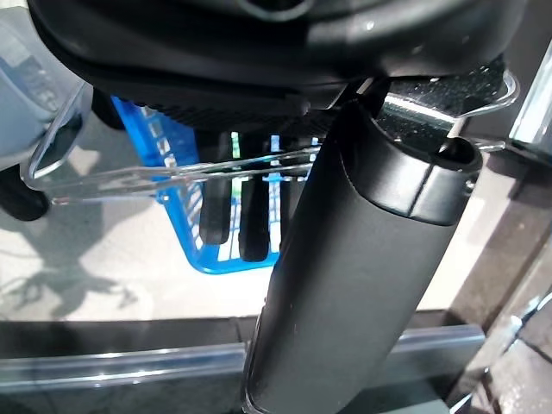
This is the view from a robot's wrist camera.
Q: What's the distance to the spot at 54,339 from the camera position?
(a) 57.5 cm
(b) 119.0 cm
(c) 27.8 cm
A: a
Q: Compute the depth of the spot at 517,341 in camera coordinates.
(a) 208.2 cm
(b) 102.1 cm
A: b
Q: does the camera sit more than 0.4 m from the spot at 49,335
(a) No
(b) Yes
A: b
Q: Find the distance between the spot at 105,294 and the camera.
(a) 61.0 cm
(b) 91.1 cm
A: a
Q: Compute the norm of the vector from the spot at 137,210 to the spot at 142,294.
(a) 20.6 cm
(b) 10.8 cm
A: a
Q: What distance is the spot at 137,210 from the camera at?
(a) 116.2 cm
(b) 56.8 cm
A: b
